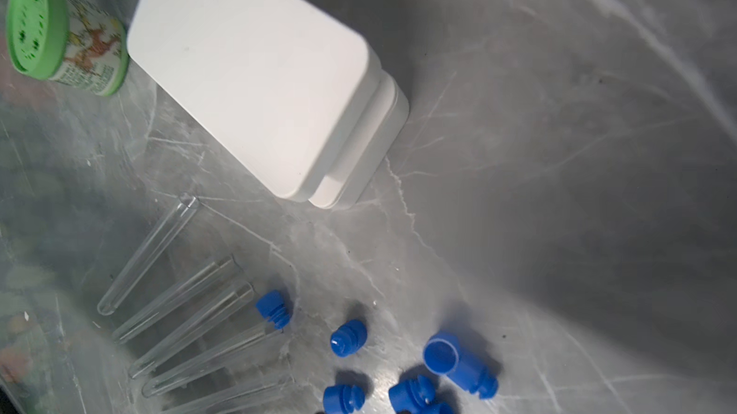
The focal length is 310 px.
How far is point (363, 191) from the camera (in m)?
0.172
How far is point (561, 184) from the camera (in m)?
0.132
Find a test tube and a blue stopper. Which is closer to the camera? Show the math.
Test tube: at (168, 225), depth ≈ 24.7 cm
Blue stopper: at (343, 398), depth ≈ 16.8 cm
Comparison: 16.8 < 24.7
Closer to the camera: blue stopper
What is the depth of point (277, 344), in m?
0.202
